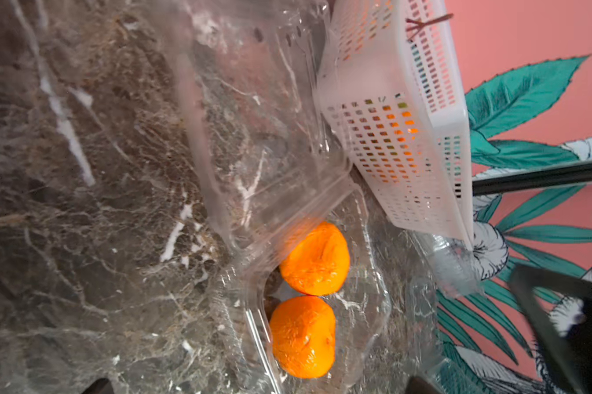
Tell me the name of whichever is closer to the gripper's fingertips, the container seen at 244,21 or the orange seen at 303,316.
The orange.

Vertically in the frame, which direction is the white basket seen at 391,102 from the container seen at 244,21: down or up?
Down.

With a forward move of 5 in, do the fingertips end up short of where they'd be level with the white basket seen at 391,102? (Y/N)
Y.

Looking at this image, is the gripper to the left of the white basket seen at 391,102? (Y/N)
Y.

